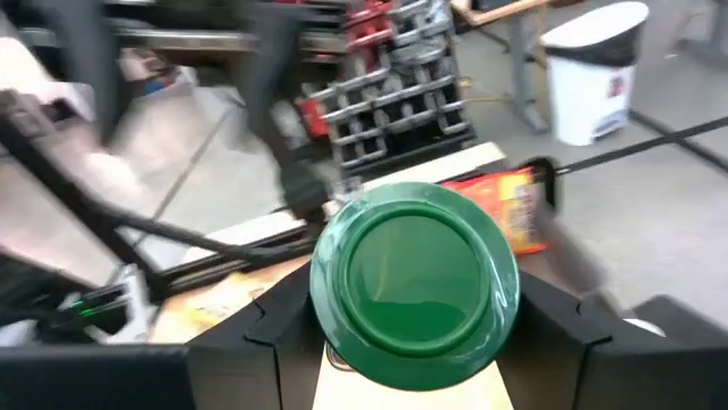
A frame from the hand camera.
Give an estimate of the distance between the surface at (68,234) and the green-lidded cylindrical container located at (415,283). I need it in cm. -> about 400.9 cm
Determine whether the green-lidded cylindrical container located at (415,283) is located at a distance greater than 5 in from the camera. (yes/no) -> no
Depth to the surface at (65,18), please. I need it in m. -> about 0.185 m
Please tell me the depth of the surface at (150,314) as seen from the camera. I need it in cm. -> about 73.3 cm
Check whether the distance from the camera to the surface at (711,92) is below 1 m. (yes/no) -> no
